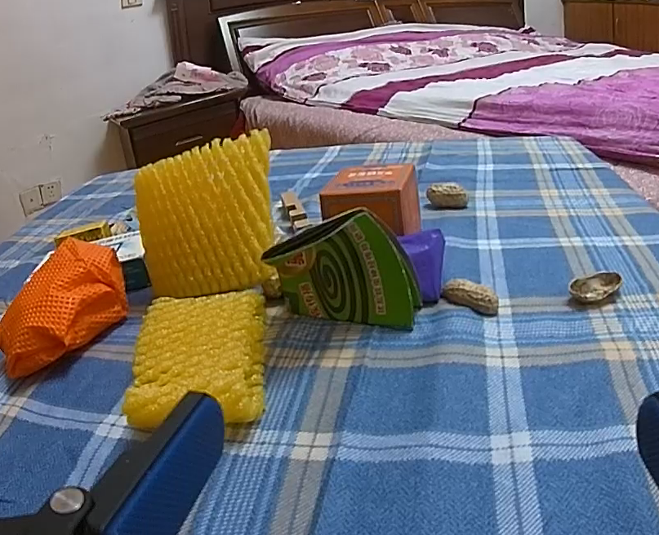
quick q: the spot at pixel 91,6 under 1 metre from the cam? No
Is the spot at pixel 38,303 less than 0.39 metres out from the lens? Yes
How far does the camera sit from the spot at pixel 102,41? [metres] Just the number. 1.66
Which is the more faraway one, the spot at pixel 564,121 or the spot at pixel 313,37? spot at pixel 313,37
Please report the distance between the lens and the spot at pixel 225,49. [metres] Just the number. 1.81
How far from the camera would you say the spot at pixel 142,107 is? [metres] Just the number. 1.61
